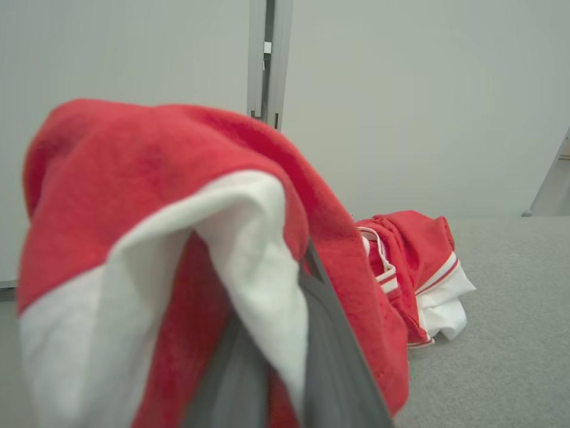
> If you measured from the camera, would the spot at pixel (336,56) or the spot at pixel (341,333) be closer?
The spot at pixel (341,333).
> From where this photo was taken, how far away is the spot at pixel (527,381)?
~25.5 centimeters.
> Which is closest to the camera between the spot at pixel (207,54) and the spot at pixel (493,398)?
The spot at pixel (493,398).
> Quick check: how far is the spot at pixel (493,398) from the spot at pixel (325,320)?
~27.2 centimeters.
> What distance is the spot at pixel (325,320) from the camera at?
~6.8 centimeters.
> What distance is there between the spot at pixel (207,54) and the spot at pixel (217,98)?
~8.7 centimeters.
> What's the z-distance of the spot at pixel (217,98) from the camera?
~62.4 centimeters.
> Distance, the spot at pixel (527,381) to the spot at pixel (341,333)?
~30.3 centimeters.
